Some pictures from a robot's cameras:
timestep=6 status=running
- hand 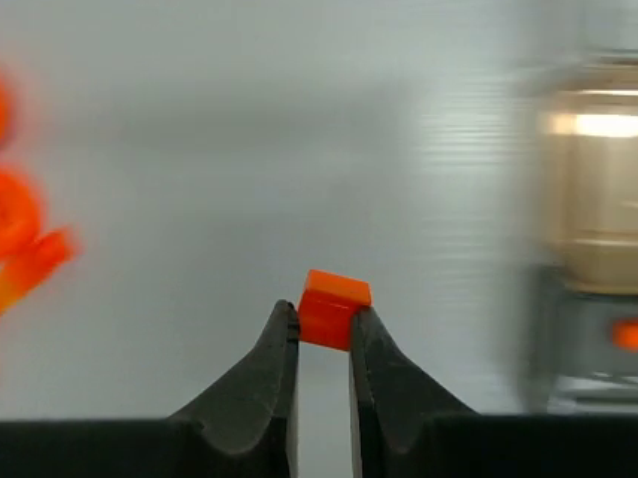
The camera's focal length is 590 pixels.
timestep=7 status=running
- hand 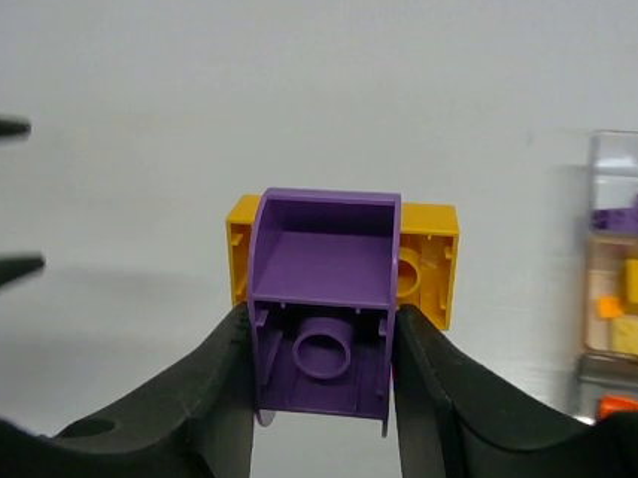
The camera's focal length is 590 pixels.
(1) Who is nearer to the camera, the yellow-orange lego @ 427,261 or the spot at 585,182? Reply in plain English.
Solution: The nearer to the camera, of the yellow-orange lego @ 427,261 and the spot at 585,182, is the yellow-orange lego @ 427,261.
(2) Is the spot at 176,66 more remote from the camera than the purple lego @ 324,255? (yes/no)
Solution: Yes.
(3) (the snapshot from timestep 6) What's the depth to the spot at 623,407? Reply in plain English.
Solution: Measured from the camera, the spot at 623,407 is 27.7 cm away.
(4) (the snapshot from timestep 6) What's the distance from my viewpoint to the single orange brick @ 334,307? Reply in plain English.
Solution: Seen from the camera, the single orange brick @ 334,307 lies at a depth of 14.2 cm.
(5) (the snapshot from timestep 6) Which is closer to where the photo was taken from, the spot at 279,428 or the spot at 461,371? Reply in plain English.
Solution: Comparing the spot at 279,428 and the spot at 461,371, the smaller distance from the camera belongs to the spot at 279,428.
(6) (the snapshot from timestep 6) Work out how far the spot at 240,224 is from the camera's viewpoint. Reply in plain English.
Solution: By my estimate, the spot at 240,224 is 27.8 cm from the camera.
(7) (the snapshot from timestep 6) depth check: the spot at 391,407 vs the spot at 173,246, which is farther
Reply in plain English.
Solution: Between the spot at 173,246 and the spot at 391,407, the one that lies farther from the camera is the spot at 173,246.
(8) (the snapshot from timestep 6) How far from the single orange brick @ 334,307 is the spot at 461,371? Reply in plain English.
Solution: Straight-line distance, the spot at 461,371 to the single orange brick @ 334,307: 16.0 cm.
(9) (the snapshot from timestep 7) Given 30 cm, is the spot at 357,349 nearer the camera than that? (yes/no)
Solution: Yes.
